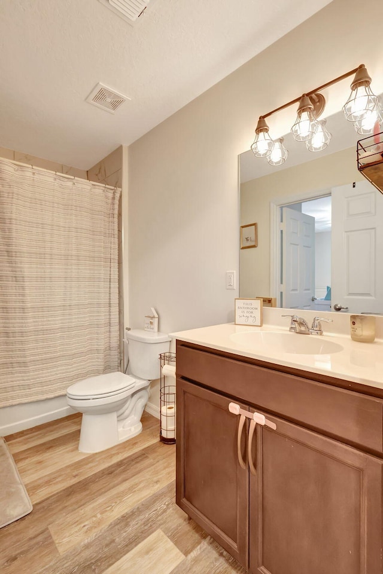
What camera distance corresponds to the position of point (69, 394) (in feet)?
5.74

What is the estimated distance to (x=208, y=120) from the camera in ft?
5.89

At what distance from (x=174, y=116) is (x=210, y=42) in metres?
0.65

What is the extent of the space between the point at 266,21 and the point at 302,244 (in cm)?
110

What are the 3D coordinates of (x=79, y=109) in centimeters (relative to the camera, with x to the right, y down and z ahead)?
(-82, -129, 198)

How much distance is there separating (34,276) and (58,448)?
4.11 feet

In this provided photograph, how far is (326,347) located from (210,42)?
164 cm

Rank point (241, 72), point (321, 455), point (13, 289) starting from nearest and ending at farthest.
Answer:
point (321, 455) < point (241, 72) < point (13, 289)

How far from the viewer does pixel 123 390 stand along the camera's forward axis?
1.84 meters

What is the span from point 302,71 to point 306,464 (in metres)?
1.67

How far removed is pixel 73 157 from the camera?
275 centimetres

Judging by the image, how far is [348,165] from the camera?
3.95ft

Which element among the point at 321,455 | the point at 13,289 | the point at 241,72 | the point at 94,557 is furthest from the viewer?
the point at 13,289

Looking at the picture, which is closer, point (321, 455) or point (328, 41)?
point (321, 455)

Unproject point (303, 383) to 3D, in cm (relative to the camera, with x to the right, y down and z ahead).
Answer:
(32, 28, 79)

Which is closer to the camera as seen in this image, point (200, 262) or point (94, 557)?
point (94, 557)

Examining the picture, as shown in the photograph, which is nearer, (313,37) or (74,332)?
(313,37)

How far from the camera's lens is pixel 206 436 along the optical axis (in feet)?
3.62

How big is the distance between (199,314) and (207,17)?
159cm

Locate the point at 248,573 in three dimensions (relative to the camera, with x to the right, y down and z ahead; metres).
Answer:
(0.22, 1.09, 1.04)

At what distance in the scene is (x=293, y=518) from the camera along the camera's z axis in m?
0.82

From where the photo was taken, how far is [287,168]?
141 centimetres

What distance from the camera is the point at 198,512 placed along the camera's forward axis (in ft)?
3.77
